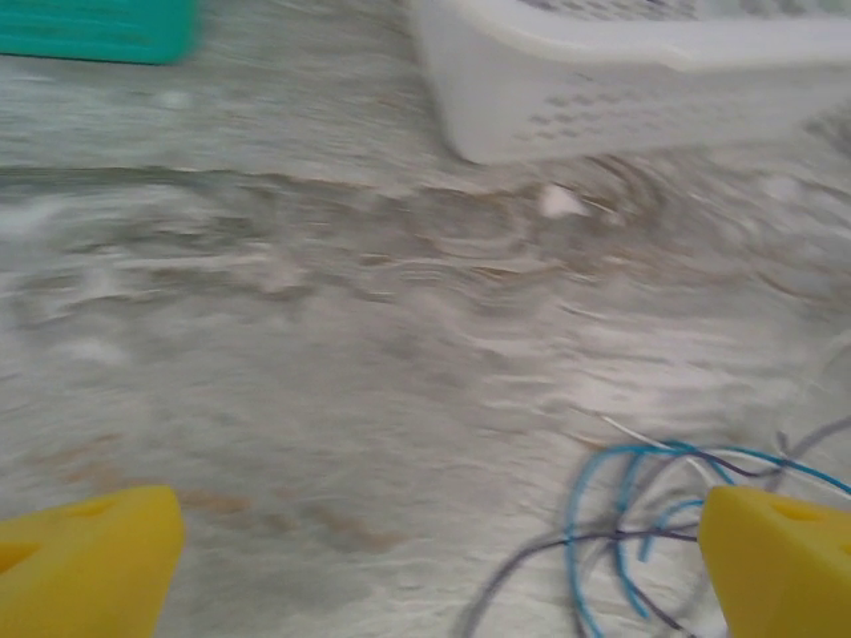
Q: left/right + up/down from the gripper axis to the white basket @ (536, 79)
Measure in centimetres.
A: right: 3.0 cm, then up: 7.0 cm
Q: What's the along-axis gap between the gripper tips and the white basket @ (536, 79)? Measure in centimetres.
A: 11.3 cm
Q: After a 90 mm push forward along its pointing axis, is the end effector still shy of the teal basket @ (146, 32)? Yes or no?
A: yes
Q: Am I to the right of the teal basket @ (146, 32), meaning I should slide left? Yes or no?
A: yes
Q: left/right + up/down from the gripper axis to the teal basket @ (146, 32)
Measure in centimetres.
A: left: 11.8 cm, then up: 8.6 cm
